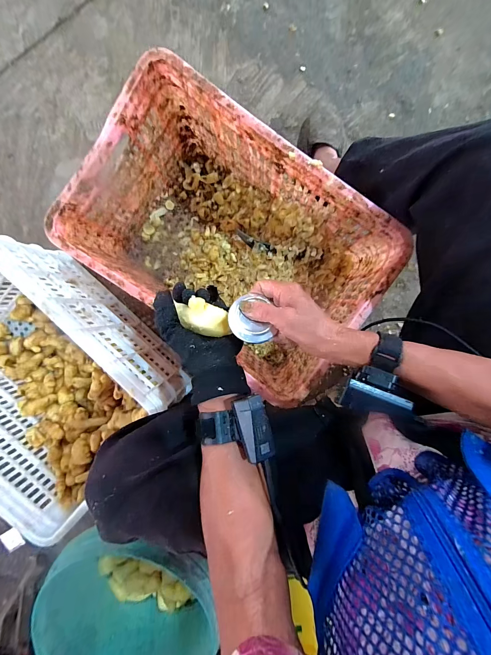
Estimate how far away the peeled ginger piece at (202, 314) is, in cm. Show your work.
Edges: (174, 304), (230, 330)
Actual span ~ 8.0 cm
Apparent span = sqrt((230 - 174)**2 + (330 - 304)**2) = 62 px
Focal length ~ 280 px
Distance = focal length * actual span / apparent span = 280 * 8.0 / 62 = 36.1 cm
